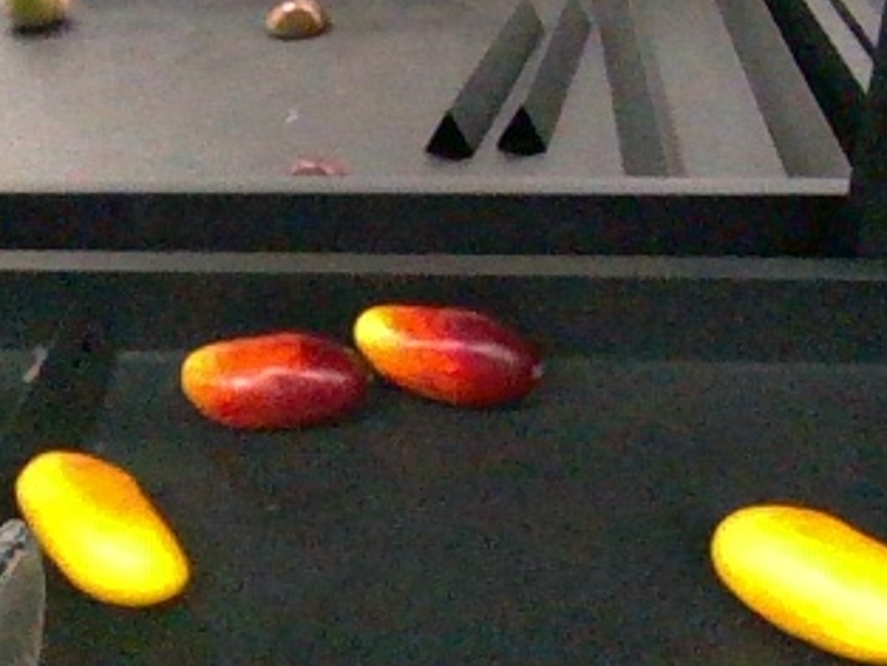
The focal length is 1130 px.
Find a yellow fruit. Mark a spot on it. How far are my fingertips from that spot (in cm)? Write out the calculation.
Where the fingertips would meet: at (500, 573), depth ≈ 10.0 cm
Yellow fruit: at (843, 590), depth ≈ 56.8 cm
Ahead = object depth − fingertip depth = 56.8 − 10.0 = 46.8 cm
Right of the fingertips ≈ 21.0 cm
Down from the fingertips ≈ 11.5 cm
Distance = √(ahead² + right² + down²) = √(46.8² + 21.0² + 11.5²) = 52.6 cm
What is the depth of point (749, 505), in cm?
68.6
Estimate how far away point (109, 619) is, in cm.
62.0
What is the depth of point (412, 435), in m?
0.74
